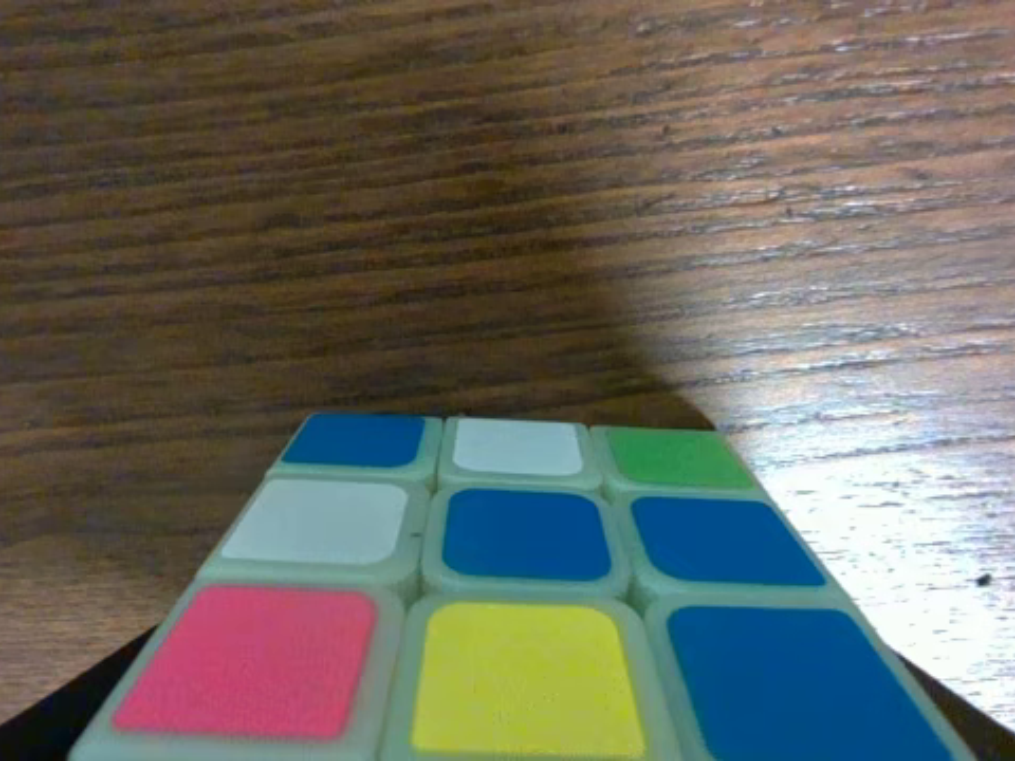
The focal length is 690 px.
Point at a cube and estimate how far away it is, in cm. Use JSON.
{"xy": [523, 675], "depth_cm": 4.9}
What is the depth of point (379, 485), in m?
0.073
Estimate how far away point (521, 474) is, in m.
0.076
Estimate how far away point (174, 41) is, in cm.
7.9
